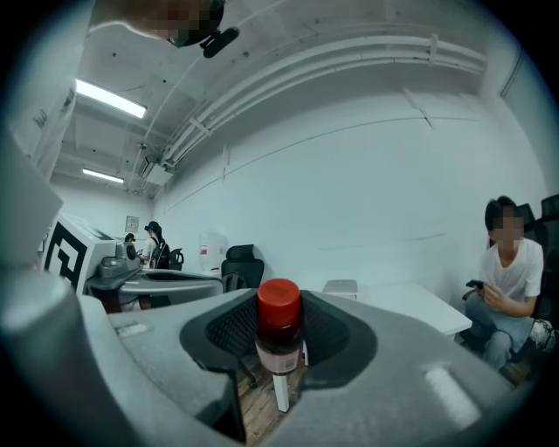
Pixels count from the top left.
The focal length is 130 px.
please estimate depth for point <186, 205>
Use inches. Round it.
84
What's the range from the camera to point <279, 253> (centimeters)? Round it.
117
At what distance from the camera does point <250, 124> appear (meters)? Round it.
1.64
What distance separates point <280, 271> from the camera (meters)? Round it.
1.13
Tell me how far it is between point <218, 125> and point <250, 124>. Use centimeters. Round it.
45
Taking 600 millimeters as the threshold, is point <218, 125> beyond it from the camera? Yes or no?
Yes
